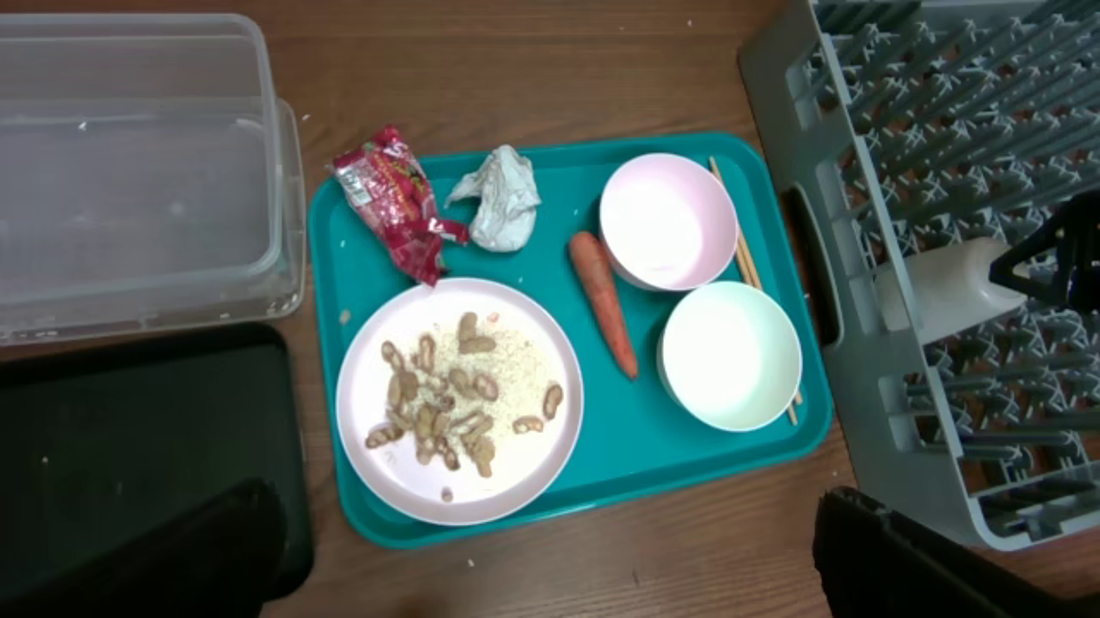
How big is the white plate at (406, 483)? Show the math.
True span: about 18.7 cm
Edge pixels: (459, 278), (459, 524)
Span in the image = 524 - 278 = 246 px
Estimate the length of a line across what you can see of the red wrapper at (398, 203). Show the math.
True span: about 11.1 cm
Edge pixels: (359, 148), (440, 261)
Span in the image = sqrt((440 - 359)^2 + (261 - 148)^2) = 139 px
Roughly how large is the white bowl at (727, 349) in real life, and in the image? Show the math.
True span: about 11.8 cm
Edge pixels: (668, 324), (797, 389)
Span in the image = sqrt((797 - 668)^2 + (389 - 324)^2) = 144 px
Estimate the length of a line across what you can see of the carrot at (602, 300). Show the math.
True span: about 12.8 cm
Edge pixels: (580, 232), (629, 378)
Span in the image = sqrt((629 - 580)^2 + (378 - 232)^2) = 154 px
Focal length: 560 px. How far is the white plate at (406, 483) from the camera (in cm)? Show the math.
Distance from the camera = focal length * true span / span in the image = 560 * 18.7 / 246 = 42.6 cm
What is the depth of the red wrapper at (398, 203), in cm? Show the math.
Distance from the camera = focal length * true span / span in the image = 560 * 11.1 / 139 = 44.7 cm
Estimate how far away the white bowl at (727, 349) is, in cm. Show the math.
Distance from the camera = focal length * true span / span in the image = 560 * 11.8 / 144 = 45.9 cm
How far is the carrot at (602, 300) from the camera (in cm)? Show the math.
Distance from the camera = focal length * true span / span in the image = 560 * 12.8 / 154 = 46.5 cm
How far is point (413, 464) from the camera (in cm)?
42.3
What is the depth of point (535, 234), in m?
0.485
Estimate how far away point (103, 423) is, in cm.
39.6
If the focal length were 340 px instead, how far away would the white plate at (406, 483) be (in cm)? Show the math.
Distance from the camera = focal length * true span / span in the image = 340 * 18.7 / 246 = 25.8 cm
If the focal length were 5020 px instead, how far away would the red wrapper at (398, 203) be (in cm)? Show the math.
Distance from the camera = focal length * true span / span in the image = 5020 * 11.1 / 139 = 400.9 cm
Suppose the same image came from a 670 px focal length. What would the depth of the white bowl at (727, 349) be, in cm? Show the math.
Distance from the camera = focal length * true span / span in the image = 670 * 11.8 / 144 = 54.9 cm
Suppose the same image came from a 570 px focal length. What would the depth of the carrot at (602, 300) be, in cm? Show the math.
Distance from the camera = focal length * true span / span in the image = 570 * 12.8 / 154 = 47.4 cm
